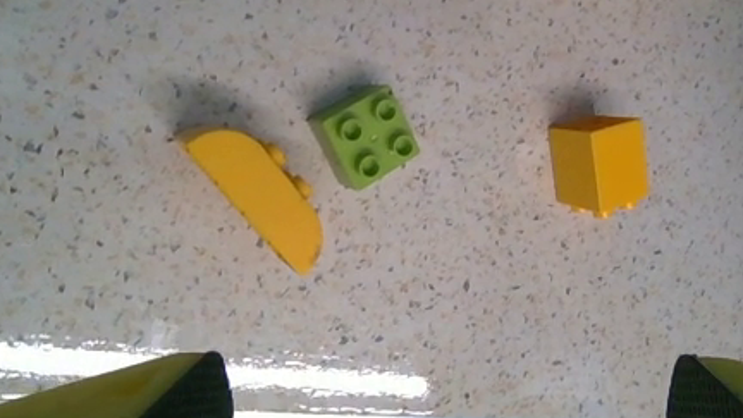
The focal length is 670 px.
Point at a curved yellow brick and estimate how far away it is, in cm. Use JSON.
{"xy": [243, 165], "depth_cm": 22.7}
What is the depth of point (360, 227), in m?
0.284
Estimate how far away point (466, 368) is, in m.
0.317
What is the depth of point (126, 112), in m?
0.237
